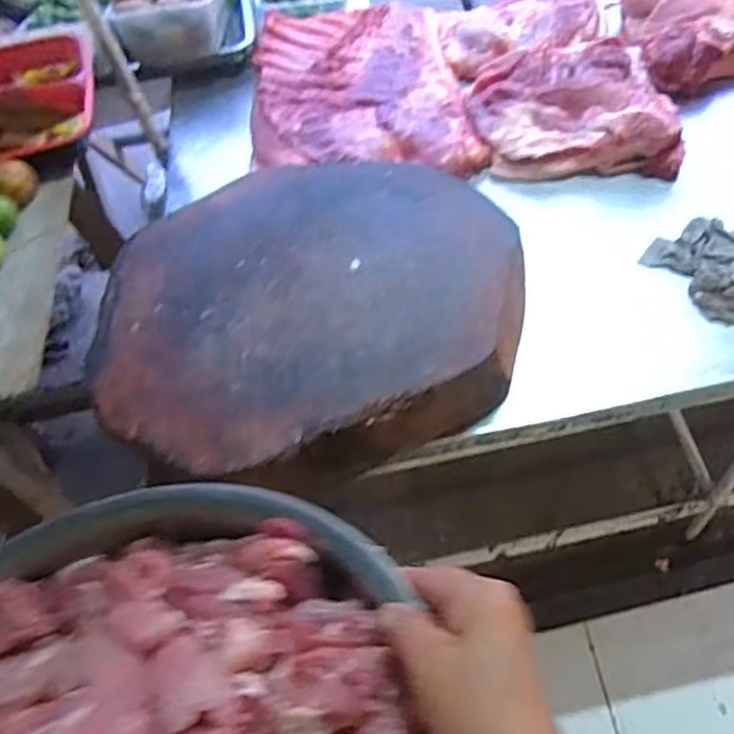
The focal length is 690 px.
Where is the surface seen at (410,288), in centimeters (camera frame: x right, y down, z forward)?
(4.9, -8.8, 75.6)

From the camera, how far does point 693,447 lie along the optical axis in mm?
1201

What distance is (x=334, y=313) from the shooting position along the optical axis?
0.747 m

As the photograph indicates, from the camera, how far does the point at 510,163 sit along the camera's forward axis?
0.922m

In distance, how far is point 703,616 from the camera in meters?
1.246

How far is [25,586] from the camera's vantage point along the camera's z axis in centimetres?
48.1

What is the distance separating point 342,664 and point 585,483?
3.702 ft

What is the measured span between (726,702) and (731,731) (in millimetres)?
41

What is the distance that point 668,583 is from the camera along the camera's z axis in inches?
50.74

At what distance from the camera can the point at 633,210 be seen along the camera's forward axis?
936 millimetres

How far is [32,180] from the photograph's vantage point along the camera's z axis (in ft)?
2.655

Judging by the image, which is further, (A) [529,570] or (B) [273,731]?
(A) [529,570]

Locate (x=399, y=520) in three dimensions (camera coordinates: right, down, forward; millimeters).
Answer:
(74, 308, 1463)

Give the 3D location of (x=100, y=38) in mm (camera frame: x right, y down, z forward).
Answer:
(-336, -424, 910)

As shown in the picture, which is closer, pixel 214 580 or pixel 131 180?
pixel 214 580

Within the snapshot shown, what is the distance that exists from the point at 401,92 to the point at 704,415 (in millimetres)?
768

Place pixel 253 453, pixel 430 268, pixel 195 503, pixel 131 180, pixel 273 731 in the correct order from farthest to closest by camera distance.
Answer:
pixel 131 180 → pixel 430 268 → pixel 253 453 → pixel 195 503 → pixel 273 731

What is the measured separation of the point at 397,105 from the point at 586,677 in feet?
3.507

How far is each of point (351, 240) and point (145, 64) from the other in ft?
1.810

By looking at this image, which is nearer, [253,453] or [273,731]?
[273,731]

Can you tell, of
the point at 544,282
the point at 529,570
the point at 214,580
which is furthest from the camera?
the point at 529,570

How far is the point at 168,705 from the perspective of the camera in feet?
1.224

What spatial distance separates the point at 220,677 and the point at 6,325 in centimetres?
48.4
